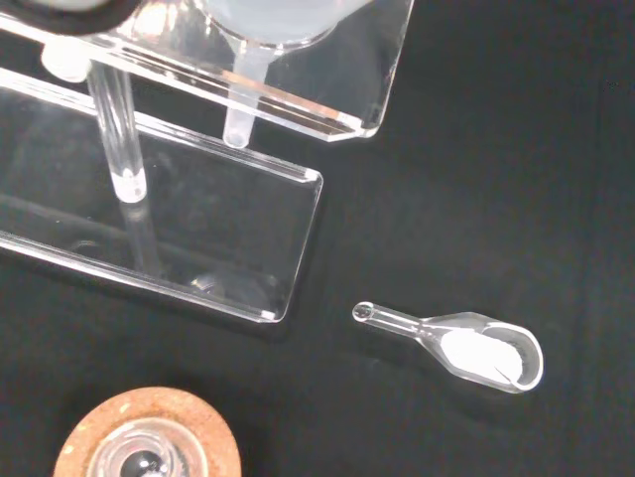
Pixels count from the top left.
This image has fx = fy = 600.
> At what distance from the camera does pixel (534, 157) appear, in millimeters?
399 mm.
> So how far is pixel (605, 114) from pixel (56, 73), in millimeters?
365 mm.
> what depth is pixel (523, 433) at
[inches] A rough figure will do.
13 in.
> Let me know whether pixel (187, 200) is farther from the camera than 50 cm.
No.
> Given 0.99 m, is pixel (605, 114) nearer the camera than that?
Yes.
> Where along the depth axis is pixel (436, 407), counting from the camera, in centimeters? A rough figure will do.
32 cm.
